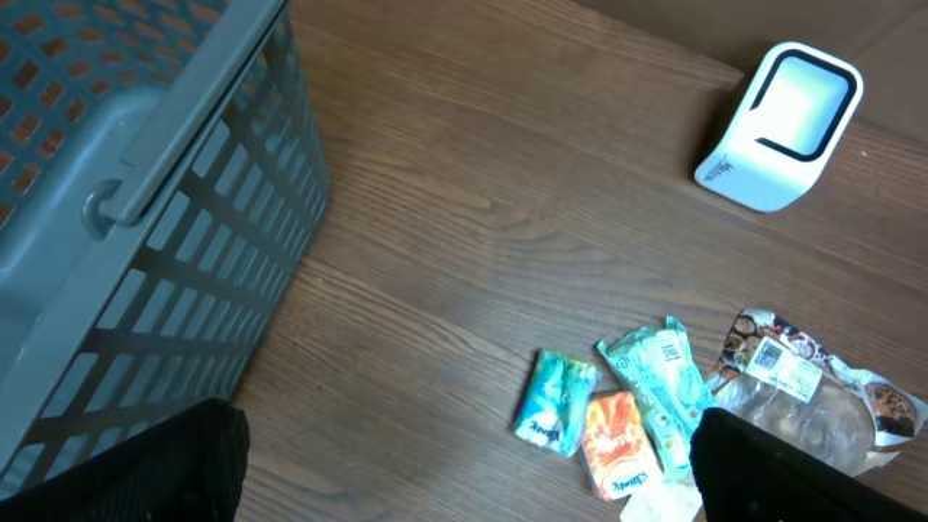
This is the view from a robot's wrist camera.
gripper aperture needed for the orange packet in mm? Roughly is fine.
53 mm
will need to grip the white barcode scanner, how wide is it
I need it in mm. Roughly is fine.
88 mm
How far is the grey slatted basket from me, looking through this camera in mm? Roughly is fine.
162 mm
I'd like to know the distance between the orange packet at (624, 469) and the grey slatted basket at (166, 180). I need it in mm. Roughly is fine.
366 mm
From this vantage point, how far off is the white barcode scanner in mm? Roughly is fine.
412 mm
